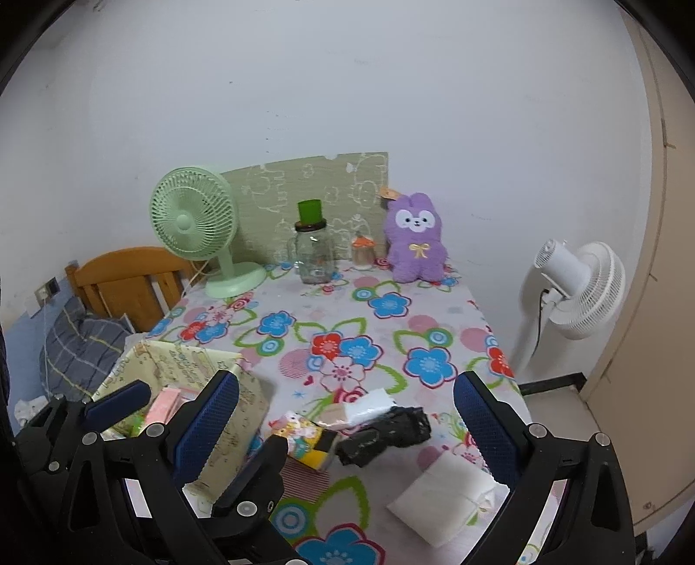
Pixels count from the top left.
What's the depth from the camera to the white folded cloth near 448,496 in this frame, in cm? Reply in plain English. From where the picture was taken, the white folded cloth near 448,496 is about 18.7 centimeters away.
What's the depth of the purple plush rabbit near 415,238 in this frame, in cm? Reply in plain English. From where the picture was taken, the purple plush rabbit near 415,238 is about 57.0 centimeters away.
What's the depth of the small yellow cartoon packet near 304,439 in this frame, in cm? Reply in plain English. From where the picture was taken, the small yellow cartoon packet near 304,439 is about 26.4 centimeters away.
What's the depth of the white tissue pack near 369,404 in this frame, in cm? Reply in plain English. From where the picture was taken, the white tissue pack near 369,404 is about 30.5 centimeters away.
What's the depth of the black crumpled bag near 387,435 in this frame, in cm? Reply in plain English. From where the picture was taken, the black crumpled bag near 387,435 is about 25.0 centimeters away.
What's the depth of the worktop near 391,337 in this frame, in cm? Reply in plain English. From where the picture was taken, the worktop near 391,337 is about 44.0 centimeters away.
